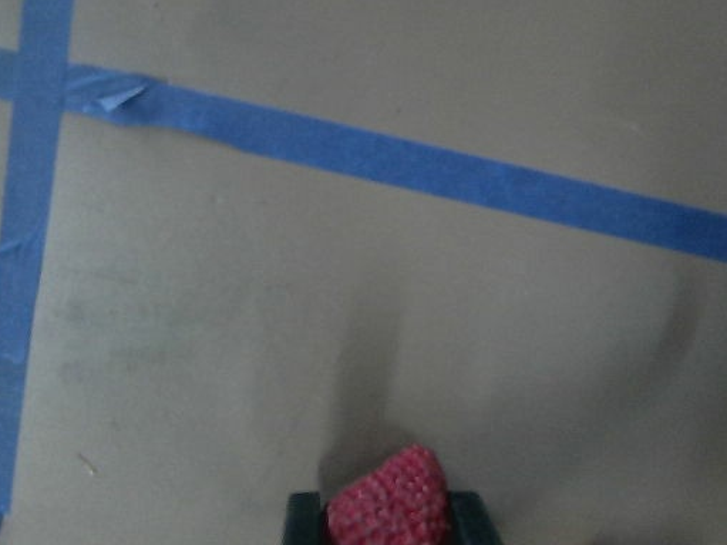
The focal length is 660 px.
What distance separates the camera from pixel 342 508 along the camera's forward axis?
0.463 feet

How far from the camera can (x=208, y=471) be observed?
15.8 cm

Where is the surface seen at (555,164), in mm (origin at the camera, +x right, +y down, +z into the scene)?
(42, -23, 146)

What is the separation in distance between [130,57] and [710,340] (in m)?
0.144

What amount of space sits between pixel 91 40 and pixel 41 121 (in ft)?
0.066

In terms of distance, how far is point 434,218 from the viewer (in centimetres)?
14.7

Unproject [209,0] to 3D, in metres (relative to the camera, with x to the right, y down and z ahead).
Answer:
(-0.031, -0.055, 0.134)

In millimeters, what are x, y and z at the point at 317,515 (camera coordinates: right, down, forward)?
(-10, 54, 145)

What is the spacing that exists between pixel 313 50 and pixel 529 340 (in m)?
0.081

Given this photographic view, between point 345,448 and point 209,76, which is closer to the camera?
point 209,76

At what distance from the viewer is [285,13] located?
0.136 meters

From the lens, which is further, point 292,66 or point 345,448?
point 345,448

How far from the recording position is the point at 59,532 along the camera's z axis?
0.524 feet

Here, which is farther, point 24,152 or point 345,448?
point 345,448

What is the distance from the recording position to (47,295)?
146 millimetres

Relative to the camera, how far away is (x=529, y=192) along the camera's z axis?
0.147m

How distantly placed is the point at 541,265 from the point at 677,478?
67mm

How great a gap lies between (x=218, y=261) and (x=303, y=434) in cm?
4.7

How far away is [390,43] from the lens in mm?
138

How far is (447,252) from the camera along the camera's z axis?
0.490ft

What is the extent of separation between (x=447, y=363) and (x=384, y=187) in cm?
4.4
